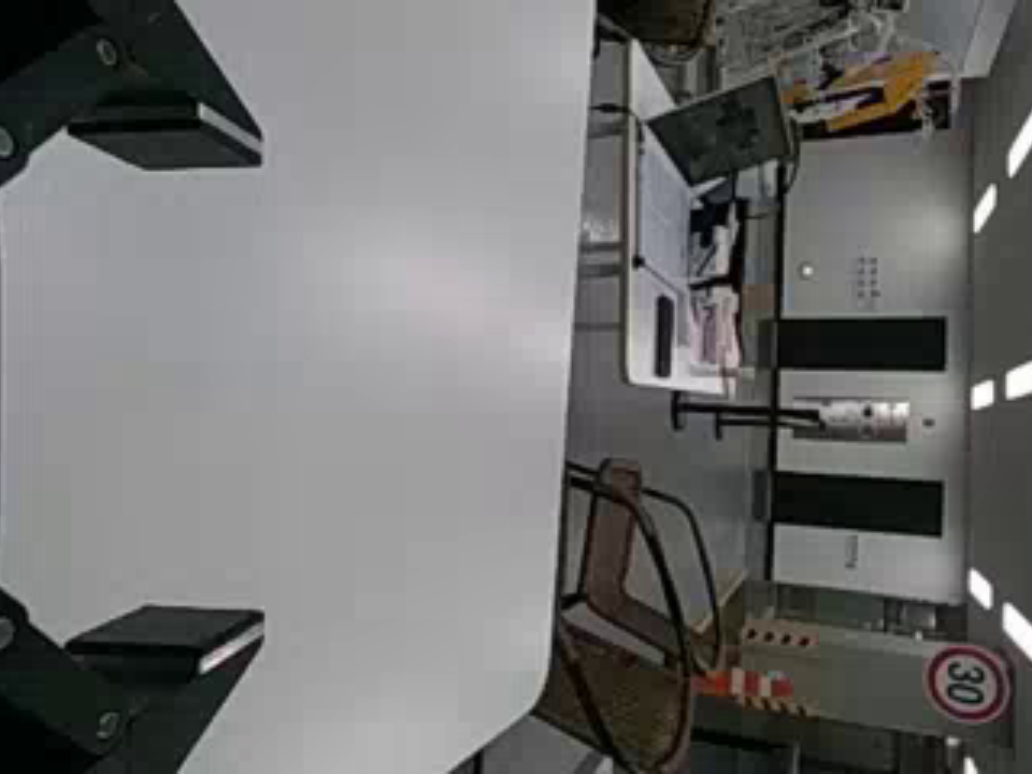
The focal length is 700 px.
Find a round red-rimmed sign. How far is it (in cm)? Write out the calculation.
Pixel: (965, 669)
Endpoints: (969, 646), (969, 724)
Size in pixels = 724 - 646 = 78 px
Actual size ~ 45.4 cm
Distance = focal length * actual size / size in pixels = 700 * 45.4 / 78 = 407.4 cm
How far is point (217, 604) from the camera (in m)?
0.29
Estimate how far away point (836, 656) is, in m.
7.30
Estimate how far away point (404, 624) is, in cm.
41.1
